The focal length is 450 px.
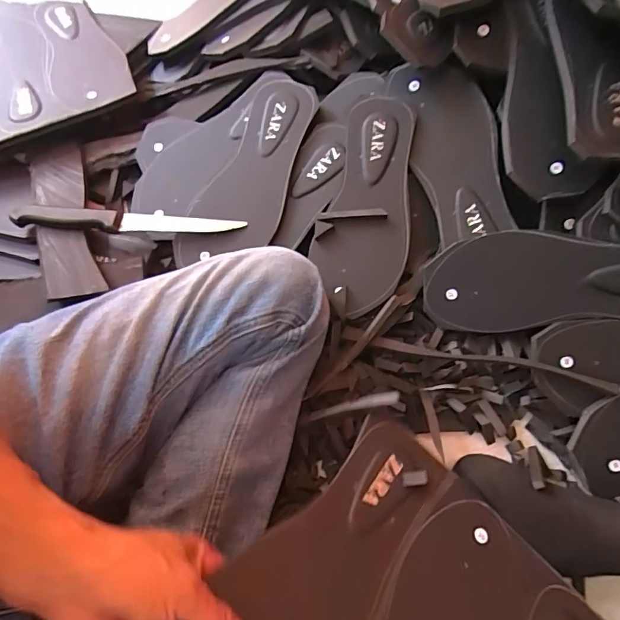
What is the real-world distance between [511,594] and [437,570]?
0.061 metres

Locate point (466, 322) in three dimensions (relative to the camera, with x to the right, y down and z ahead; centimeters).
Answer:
(16.5, 1.3, 47.3)

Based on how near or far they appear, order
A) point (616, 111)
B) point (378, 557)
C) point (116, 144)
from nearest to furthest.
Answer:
point (378, 557) < point (616, 111) < point (116, 144)

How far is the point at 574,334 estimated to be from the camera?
0.434 meters

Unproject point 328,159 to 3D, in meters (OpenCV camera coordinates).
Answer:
(0.021, -0.171, 0.510)

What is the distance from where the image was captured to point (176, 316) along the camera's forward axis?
375 mm

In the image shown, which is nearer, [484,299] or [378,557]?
[378,557]

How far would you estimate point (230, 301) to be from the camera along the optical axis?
0.375 m

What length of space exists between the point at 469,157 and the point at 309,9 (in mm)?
272

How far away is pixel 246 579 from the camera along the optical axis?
29.9 centimetres

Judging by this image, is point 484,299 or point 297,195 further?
point 297,195

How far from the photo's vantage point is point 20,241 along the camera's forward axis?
0.516 meters

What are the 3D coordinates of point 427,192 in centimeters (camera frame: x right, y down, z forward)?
(12.9, -13.0, 49.7)

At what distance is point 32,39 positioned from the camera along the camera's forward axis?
635 millimetres

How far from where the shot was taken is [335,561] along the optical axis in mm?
322

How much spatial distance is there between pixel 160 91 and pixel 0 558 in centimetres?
56.3

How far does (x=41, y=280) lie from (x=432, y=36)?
0.493 m

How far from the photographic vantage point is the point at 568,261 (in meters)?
0.430

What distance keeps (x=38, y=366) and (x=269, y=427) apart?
19.3 cm

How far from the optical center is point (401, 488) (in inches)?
14.26

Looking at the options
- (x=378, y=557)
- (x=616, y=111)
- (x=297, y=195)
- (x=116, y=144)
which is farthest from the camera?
(x=116, y=144)

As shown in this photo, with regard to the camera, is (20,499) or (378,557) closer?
(20,499)

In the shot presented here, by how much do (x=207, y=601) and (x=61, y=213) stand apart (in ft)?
1.412
